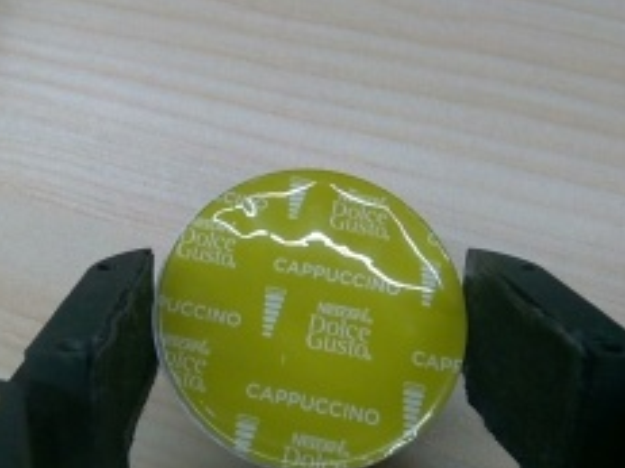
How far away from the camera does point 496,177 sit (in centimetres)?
15.6

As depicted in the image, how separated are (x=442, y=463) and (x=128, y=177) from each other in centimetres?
10.1

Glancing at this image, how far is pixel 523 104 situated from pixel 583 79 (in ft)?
0.064

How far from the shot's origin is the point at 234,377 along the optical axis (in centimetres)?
8.2

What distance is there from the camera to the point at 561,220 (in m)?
0.152

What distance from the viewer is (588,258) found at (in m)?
0.149

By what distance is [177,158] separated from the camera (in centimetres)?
15.3

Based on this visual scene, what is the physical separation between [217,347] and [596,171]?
0.390 feet

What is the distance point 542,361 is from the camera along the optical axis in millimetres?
75

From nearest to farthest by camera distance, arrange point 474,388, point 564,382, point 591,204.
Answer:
point 564,382 → point 474,388 → point 591,204

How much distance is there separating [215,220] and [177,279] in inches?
0.42

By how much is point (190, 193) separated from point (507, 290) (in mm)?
90

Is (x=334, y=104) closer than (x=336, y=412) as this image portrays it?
No

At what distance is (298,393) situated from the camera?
0.268 feet

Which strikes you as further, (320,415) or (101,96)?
(101,96)

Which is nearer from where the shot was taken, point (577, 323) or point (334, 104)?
point (577, 323)

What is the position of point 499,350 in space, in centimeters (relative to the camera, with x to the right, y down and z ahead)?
(2.6, 1.6, 8.4)

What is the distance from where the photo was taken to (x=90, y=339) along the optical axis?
0.219ft

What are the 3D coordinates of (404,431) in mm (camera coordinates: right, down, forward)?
(13, 27, 82)

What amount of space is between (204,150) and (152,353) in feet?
0.254

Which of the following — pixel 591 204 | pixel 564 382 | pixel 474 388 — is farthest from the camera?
pixel 591 204

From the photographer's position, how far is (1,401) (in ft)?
0.199

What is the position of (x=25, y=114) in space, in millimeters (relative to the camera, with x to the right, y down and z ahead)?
(-79, -33, 155)
